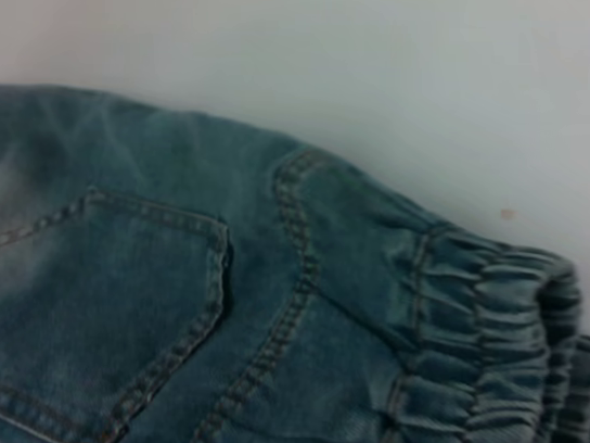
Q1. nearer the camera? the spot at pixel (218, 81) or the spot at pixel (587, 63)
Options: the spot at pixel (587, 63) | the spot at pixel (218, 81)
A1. the spot at pixel (587, 63)

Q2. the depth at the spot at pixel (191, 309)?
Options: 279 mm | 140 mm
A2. 279 mm

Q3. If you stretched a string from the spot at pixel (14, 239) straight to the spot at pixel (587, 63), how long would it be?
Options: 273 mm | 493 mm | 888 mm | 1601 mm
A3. 273 mm

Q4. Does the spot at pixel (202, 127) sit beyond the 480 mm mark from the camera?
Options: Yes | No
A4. No

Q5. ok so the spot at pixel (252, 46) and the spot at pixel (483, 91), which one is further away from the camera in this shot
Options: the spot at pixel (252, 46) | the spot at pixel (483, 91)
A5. the spot at pixel (252, 46)

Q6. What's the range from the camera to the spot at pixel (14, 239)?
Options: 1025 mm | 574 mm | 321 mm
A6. 321 mm

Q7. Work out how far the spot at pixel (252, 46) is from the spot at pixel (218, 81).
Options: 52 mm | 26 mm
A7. 26 mm

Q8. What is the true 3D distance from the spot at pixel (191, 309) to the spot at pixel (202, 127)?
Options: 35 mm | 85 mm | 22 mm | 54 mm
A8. 85 mm

